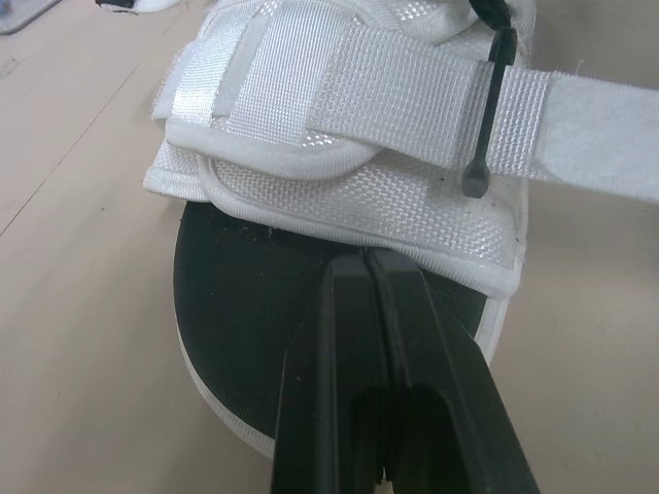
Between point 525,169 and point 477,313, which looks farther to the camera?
point 477,313

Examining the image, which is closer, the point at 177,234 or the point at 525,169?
the point at 525,169

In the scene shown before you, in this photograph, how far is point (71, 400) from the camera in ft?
0.353

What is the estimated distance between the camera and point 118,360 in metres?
0.110

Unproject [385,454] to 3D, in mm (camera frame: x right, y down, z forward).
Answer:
(8, 32, 61)

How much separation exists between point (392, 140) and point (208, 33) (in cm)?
7.4

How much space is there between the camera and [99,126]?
187 mm

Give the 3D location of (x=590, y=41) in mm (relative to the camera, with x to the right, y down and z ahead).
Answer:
(91, -71, 140)

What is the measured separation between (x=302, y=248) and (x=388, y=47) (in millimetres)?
51

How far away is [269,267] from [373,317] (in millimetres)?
51

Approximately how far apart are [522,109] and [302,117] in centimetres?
4.2

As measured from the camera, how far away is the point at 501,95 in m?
0.075

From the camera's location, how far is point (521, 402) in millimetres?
84

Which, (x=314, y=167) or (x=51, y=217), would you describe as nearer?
(x=314, y=167)

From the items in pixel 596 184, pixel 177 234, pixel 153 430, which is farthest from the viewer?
pixel 177 234

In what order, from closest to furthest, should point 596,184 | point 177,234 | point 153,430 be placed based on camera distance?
point 596,184, point 153,430, point 177,234

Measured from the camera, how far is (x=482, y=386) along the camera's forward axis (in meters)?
0.057

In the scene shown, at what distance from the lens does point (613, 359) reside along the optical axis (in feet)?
0.277

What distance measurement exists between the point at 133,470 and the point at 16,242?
110 mm

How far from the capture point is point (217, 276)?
116 millimetres

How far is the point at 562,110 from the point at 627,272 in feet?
0.155

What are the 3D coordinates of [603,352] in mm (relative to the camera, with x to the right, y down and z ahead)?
(59, 23, 86)

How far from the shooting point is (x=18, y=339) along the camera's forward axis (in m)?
0.125
